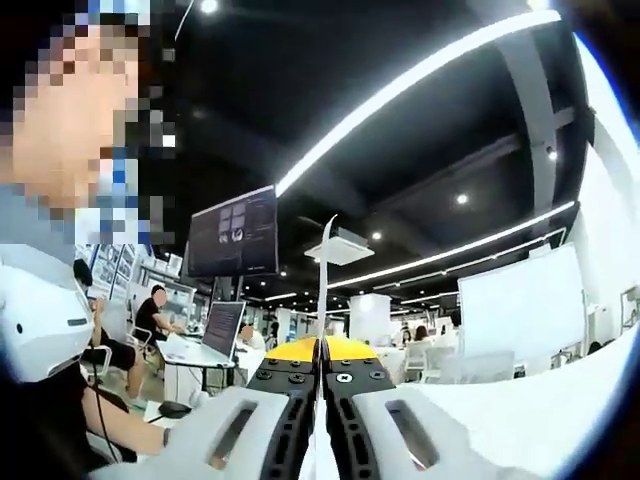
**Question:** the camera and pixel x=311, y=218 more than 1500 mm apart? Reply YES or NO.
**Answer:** YES

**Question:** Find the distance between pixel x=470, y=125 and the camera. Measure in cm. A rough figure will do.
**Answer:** Around 169 cm

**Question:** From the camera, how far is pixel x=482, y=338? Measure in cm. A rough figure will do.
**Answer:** Around 85 cm

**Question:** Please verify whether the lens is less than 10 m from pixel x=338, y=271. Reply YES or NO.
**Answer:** YES

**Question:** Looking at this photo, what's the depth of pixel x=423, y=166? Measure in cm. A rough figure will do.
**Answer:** Around 239 cm

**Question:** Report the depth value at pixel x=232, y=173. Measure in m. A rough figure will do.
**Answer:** Around 2.68 m

